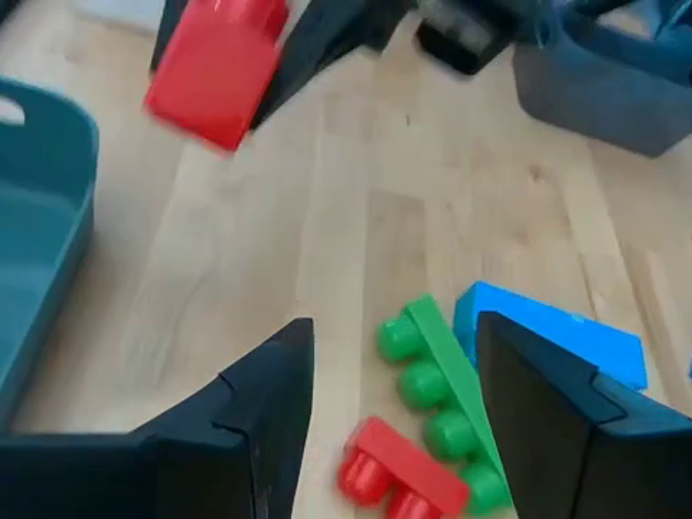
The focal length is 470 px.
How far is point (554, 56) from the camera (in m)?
0.436
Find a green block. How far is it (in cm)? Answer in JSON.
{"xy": [438, 379], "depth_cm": 26.5}
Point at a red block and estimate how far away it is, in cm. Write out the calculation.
Pixel: (218, 64)
Endpoints: (172, 36), (268, 81)
Apparent size = √((268 − 172)² + (81 − 36)²) = 106 px
Real size ≈ 3.1 cm
Depth = focal length × real size ÷ apparent size = 470 × 3.1 ÷ 106 = 13.7 cm
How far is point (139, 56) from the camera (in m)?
0.369
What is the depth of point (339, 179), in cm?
36.0
